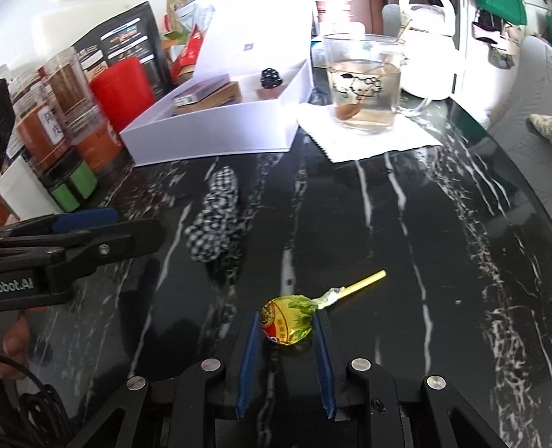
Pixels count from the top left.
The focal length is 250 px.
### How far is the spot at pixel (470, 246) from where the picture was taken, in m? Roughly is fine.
I'd say 0.14 m.

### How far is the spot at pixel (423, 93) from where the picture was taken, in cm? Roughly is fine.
Looks like 31 cm.

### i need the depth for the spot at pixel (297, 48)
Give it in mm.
That's 358 mm.

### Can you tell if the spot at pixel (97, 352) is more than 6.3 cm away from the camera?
yes

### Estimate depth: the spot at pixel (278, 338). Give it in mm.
Roughly 106 mm from the viewpoint.

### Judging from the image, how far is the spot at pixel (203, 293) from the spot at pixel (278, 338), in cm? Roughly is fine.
Best guess: 7 cm.

